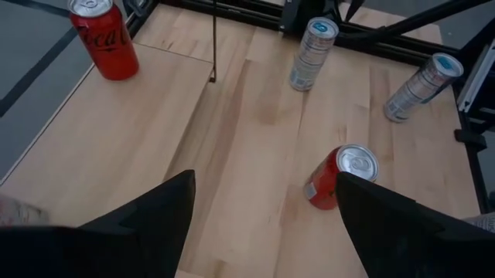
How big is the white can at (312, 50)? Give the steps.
Physical size ≈ 13.9 cm
Edges: (295, 88), (327, 18)
Size in pixels = sqrt((327 - 295)^2 + (88 - 18)^2) = 77 px
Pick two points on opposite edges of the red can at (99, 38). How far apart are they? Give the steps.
Physical size ≈ 6.4 cm
Edges: (85, 46), (125, 26)
Size in pixels = sqrt((125 - 85)^2 + (46 - 26)^2) = 45 px
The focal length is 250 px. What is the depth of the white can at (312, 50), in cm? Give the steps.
Depth = focal length * physical size / size in pixels = 250 * 13.9 / 77 = 45.1 cm
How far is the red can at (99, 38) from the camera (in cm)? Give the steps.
Depth = focal length * physical size / size in pixels = 250 * 6.4 / 45 = 35.6 cm
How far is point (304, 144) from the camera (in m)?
0.458
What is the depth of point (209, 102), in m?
0.482
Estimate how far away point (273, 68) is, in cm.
54.2
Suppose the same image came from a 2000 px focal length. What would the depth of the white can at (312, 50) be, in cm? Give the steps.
Depth = focal length * physical size / size in pixels = 2000 * 13.9 / 77 = 361.0 cm
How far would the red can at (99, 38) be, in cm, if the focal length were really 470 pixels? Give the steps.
Depth = focal length * physical size / size in pixels = 470 * 6.4 / 45 = 66.8 cm
